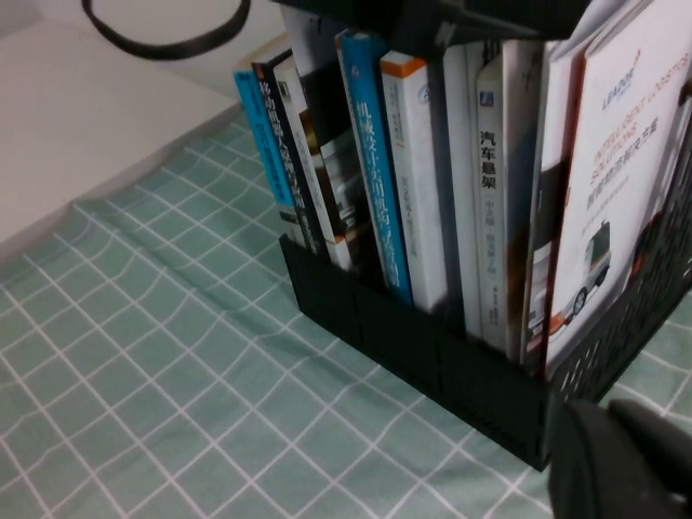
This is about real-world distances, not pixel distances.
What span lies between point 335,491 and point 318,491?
0.042ft

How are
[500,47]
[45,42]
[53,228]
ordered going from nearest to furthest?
[500,47], [53,228], [45,42]

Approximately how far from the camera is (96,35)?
3.836 ft

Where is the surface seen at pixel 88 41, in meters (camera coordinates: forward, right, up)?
(1.157, -0.439, 0.398)

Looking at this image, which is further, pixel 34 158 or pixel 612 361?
pixel 34 158

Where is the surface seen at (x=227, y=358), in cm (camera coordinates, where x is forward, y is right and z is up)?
(58.3, -9.9, -8.1)

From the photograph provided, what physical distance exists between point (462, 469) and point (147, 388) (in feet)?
0.919

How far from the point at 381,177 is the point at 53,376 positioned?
0.384 meters

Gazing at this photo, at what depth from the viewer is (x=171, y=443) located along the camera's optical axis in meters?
0.530

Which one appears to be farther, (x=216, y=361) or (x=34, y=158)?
(x=34, y=158)

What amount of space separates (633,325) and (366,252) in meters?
0.207

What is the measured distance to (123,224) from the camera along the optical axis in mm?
763

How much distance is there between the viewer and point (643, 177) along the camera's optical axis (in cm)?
39.6

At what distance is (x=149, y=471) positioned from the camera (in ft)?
1.688

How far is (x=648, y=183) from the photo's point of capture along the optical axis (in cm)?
40.7

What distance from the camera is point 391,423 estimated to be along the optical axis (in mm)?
504

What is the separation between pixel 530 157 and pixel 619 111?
4.7 centimetres

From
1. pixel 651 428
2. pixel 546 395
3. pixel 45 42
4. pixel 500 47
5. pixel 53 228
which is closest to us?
pixel 651 428

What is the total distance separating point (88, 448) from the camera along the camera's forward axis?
54.3 centimetres

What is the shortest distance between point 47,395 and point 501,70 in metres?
0.488

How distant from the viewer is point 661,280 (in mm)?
496

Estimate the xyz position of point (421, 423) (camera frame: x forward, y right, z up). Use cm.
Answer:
(50.0, 6.3, -11.9)
